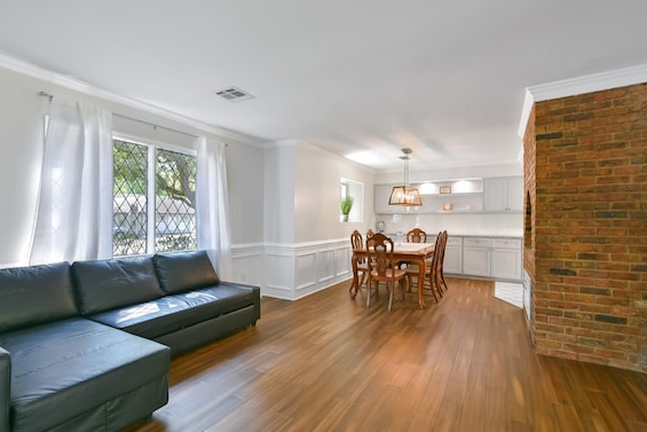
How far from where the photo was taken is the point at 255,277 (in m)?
4.82

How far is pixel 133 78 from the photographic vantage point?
2740 mm

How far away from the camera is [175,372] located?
2.47 m

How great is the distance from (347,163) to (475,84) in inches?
145

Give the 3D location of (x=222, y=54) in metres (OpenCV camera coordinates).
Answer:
(-0.75, -1.21, 2.29)

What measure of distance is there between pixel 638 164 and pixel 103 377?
4.09m

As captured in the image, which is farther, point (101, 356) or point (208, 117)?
point (208, 117)

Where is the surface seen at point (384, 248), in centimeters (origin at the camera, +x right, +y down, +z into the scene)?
(88, 46, 420)

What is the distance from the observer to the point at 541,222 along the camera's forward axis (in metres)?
2.71

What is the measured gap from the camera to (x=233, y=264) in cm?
442

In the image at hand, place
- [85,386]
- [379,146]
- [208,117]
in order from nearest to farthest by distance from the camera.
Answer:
1. [85,386]
2. [208,117]
3. [379,146]

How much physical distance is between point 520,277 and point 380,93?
4.86 m

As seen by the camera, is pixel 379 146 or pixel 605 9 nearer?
pixel 605 9

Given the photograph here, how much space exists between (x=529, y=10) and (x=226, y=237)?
148 inches

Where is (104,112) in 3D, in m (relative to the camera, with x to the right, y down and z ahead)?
(-2.14, -1.01, 3.04)

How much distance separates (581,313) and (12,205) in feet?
16.1

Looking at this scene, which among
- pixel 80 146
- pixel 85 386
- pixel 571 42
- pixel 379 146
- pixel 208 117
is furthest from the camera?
pixel 379 146

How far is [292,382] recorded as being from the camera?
228 cm

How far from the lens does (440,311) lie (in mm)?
4027

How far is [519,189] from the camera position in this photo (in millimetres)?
5911

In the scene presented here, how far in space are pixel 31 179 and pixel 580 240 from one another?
189 inches

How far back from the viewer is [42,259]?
264 cm
